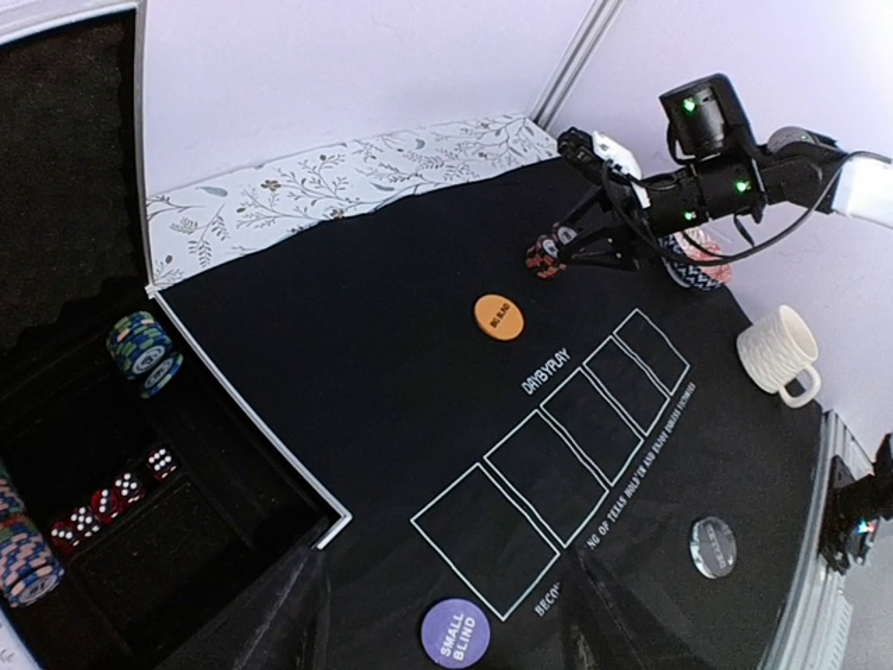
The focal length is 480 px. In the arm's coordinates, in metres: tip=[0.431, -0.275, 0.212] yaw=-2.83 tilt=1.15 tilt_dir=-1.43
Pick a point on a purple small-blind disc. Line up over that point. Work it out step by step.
Purple small-blind disc: pixel (454, 627)
Going straight down, the gripper lands at: (323, 614)
Error right in the picture ≈ 0.084 m
Error up in the picture ≈ -0.004 m
Picture right, in the arm's axes = (cos(yaw), sin(yaw)) = (cos(-2.83), sin(-2.83)) = (-0.952, -0.307)
Picture up, in the arm's axes = (-sin(yaw), cos(yaw)) = (0.307, -0.952)
Move = error right * picture right + error up * picture up = 0.084 * (-0.952, -0.307) + (-0.004) * (0.307, -0.952) = (-0.081, -0.022) m
Target = tip + move = (0.431, -0.275) + (-0.081, -0.022) = (0.350, -0.297) m
Length of the move = sqrt((-0.081)^2 + (-0.022)^2) = 0.084 m
Lined up before the move (within 0.02 m)? 0.084 >= 0.02, so no
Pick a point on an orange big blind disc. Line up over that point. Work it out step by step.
Orange big blind disc: pixel (497, 314)
Going straight down, the gripper lands at: (323, 614)
Error right in the picture ≈ 0.126 m
Error up in the picture ≈ 0.264 m
Picture right, in the arm's axes = (cos(yaw), sin(yaw)) = (cos(-2.83), sin(-2.83)) = (-0.952, -0.307)
Picture up, in the arm's axes = (-sin(yaw), cos(yaw)) = (0.307, -0.952)
Move = error right * picture right + error up * picture up = 0.126 * (-0.952, -0.307) + 0.264 * (0.307, -0.952) = (-0.039, -0.290) m
Target = tip + move = (0.431, -0.275) + (-0.039, -0.290) = (0.392, -0.565) m
Length of the move = sqrt((-0.039)^2 + (-0.290)^2) = 0.293 m
Lined up before the move (within 0.02 m)? 0.293 >= 0.02, so no
